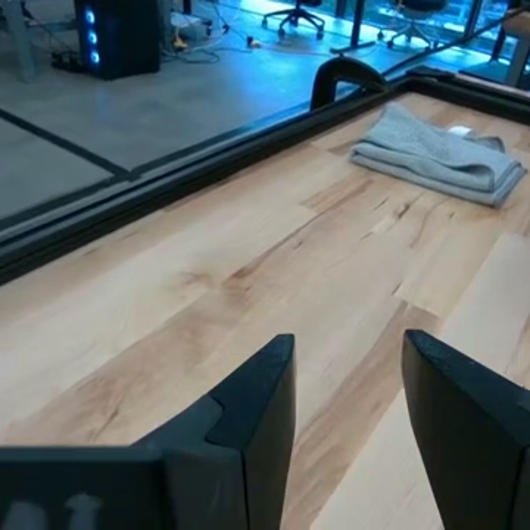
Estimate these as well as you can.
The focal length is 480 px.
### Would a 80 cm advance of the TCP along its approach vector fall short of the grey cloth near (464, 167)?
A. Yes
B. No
B.

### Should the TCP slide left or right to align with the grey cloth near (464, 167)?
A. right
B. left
A.

